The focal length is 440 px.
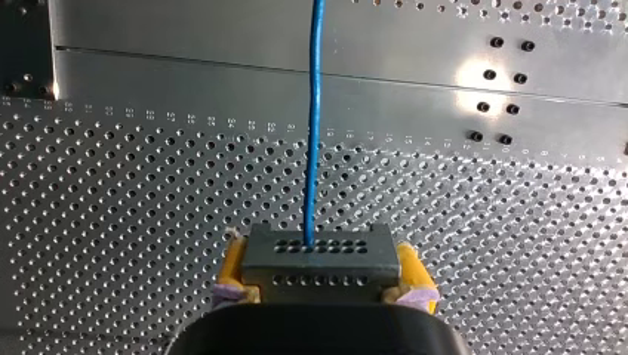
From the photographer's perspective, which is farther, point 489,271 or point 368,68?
point 489,271

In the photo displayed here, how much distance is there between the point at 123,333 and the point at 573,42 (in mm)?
567

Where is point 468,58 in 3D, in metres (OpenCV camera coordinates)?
(0.146, -0.126, 0.428)

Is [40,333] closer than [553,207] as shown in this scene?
No

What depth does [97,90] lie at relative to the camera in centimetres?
43.5

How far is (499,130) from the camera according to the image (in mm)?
449

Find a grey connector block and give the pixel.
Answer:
(319,256)

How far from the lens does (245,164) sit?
0.458m

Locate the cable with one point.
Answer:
(314, 117)

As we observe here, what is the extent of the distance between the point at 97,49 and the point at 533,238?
1.594ft

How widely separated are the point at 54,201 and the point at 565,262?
55.5 centimetres

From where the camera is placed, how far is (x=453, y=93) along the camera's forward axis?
0.438 metres

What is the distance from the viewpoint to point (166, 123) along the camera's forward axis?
0.445m

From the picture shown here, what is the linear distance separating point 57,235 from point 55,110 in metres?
0.136

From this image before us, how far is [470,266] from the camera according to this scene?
49.9 cm

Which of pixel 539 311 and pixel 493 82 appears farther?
pixel 539 311

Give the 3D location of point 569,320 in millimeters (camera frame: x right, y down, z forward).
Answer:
(294, 151, 519)

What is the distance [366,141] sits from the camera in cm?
45.2

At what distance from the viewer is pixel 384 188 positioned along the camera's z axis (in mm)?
467
